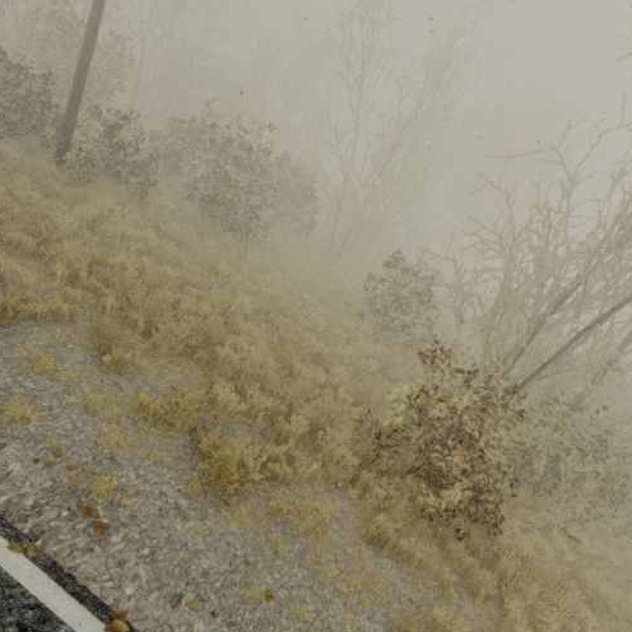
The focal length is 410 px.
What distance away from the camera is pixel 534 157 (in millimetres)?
31023

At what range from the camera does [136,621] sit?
3507 millimetres

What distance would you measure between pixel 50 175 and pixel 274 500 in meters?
10.9

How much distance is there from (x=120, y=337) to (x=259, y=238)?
31.4 feet

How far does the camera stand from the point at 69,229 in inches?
345

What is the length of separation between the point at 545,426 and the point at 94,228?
11113 millimetres

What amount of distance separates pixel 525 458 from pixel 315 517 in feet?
16.7

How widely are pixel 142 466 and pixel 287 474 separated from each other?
1.91 metres

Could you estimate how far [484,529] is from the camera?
6.37m

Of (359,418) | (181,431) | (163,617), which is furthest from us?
(359,418)

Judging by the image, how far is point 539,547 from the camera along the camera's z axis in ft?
22.8

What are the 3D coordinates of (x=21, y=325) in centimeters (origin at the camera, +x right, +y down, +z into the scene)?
(-427, 17, 624)

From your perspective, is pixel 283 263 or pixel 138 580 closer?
pixel 138 580

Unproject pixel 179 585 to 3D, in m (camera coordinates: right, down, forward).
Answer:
(-1.35, 2.68, 3.95)

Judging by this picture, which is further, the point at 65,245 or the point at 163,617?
the point at 65,245

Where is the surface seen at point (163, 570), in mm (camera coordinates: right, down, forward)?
(-1512, 2554, 4012)

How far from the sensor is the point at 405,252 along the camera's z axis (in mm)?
34848

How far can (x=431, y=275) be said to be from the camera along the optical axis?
41.9ft

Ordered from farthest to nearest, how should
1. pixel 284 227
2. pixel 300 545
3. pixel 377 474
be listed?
pixel 284 227, pixel 377 474, pixel 300 545

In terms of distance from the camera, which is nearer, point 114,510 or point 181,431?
point 114,510

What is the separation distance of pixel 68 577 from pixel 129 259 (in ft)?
23.4

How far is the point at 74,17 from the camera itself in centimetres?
1784

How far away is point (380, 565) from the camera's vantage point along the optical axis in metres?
5.22
